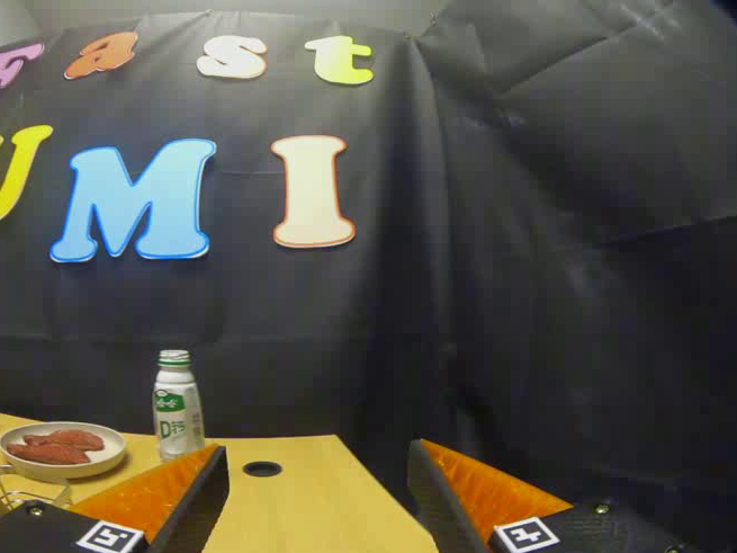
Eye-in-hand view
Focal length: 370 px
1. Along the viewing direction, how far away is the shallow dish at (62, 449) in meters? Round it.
About 0.31 metres from the camera.
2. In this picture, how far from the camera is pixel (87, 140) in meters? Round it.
Maybe 0.64 metres.
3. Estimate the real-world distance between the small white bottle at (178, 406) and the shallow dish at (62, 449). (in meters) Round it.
roughly 0.21 metres
